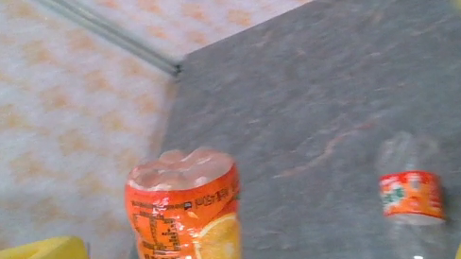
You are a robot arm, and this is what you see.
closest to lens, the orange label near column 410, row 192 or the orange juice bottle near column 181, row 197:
the orange juice bottle
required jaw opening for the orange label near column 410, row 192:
5.4 cm
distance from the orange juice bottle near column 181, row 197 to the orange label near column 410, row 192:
23.6 cm
